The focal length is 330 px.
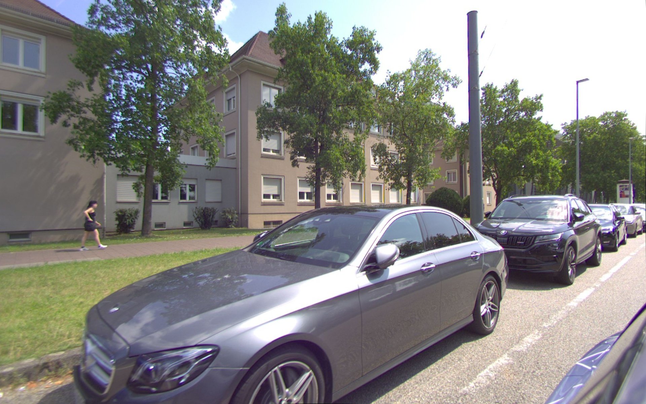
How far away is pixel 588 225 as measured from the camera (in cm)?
716

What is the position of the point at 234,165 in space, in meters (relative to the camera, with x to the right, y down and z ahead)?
(-6.57, -2.44, 26.12)

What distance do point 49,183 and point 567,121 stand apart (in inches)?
3063

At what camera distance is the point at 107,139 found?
13607mm

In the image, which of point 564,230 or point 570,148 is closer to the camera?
point 564,230

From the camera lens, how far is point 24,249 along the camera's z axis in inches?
420

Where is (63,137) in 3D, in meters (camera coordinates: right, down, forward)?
(-12.54, -2.84, 16.40)

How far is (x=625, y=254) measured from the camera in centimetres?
950

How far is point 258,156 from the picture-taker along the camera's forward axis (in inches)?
1007

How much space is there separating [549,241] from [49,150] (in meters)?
20.0

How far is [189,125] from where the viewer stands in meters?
14.8

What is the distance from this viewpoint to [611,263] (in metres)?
8.14

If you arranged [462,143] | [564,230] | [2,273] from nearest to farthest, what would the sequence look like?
[564,230] < [2,273] < [462,143]

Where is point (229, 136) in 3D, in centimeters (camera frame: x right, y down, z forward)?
(-730, -489, 2749)

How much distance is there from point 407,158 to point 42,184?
78.4 feet

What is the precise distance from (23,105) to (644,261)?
25.1 m

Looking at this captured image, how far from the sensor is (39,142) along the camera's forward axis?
15795mm

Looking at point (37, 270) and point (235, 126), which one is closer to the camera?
point (37, 270)

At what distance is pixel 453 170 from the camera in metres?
48.4

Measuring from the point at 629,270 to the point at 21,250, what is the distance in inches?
649

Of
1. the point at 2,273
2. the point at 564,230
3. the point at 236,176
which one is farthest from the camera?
the point at 236,176

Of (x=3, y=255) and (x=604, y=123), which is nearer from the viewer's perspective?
(x=3, y=255)

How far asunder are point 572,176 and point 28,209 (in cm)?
7794
